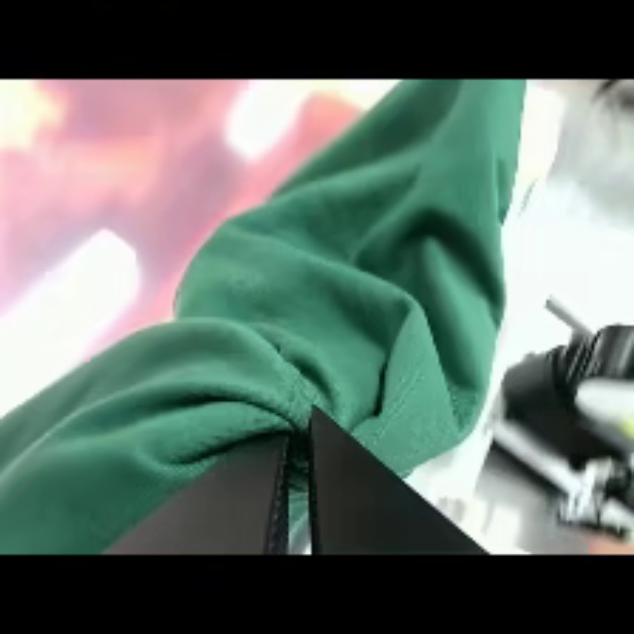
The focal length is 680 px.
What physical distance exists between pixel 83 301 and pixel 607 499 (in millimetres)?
587

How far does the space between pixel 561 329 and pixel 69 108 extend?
61.9 centimetres

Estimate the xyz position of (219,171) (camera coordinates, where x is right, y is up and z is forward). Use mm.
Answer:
(-82, 170, 735)

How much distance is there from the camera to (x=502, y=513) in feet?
2.266

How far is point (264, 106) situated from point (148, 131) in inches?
5.95

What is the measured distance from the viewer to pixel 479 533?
67.1 cm

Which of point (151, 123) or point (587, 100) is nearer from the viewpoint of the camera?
point (151, 123)

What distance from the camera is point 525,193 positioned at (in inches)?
36.69

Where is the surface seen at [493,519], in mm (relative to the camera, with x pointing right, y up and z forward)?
(199, -193, 683)

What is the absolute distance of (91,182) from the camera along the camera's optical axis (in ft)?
2.187

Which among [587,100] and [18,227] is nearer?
[18,227]

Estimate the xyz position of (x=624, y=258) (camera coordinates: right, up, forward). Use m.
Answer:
(0.466, 0.098, 0.965)

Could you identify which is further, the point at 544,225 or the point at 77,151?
the point at 544,225

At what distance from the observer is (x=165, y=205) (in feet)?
2.270

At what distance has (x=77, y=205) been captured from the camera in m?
0.652

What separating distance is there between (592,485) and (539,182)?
431 mm

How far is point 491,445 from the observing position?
71.5cm

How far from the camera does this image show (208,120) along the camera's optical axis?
75.3 cm

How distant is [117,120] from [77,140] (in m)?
0.051

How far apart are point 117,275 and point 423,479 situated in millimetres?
362

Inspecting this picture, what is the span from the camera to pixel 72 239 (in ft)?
2.087
